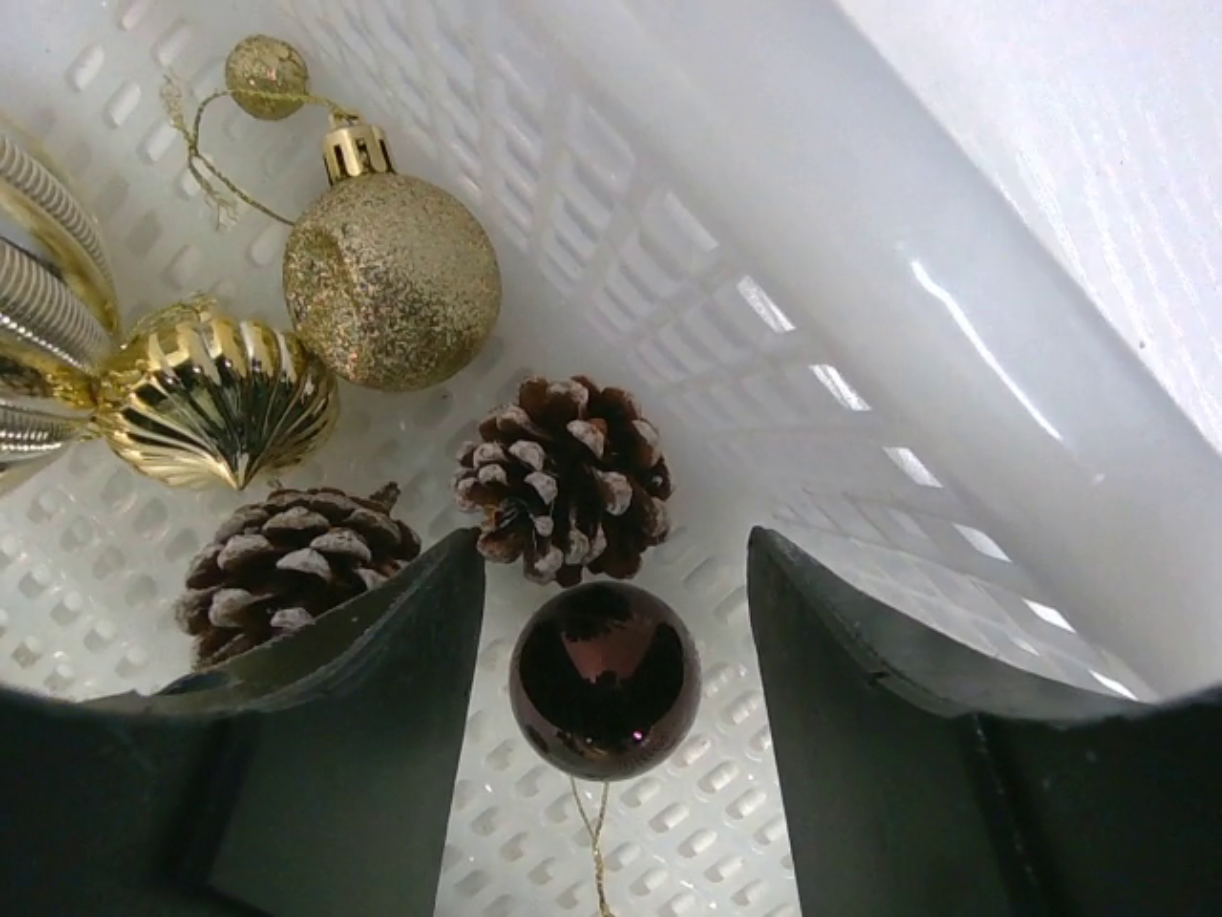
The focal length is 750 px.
<question>Using the camera axes x right, y down, z forward, what are the x, y, z coordinates of the pine cone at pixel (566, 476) in cm?</question>
<answer>(-0.9, 0.2, 12.6)</answer>
<question>where is the glittered gold ball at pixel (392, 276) relative to the camera? answer as x, y, z in cm, using x right, y down, z forward.</question>
<answer>(-3.7, -3.0, 12.1)</answer>
<question>I need the 3D location of the dark brown bauble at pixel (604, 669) in the camera's coordinate frame (x right, y down, z forward). What is it in cm?</question>
<answer>(-0.3, 3.7, 13.5)</answer>
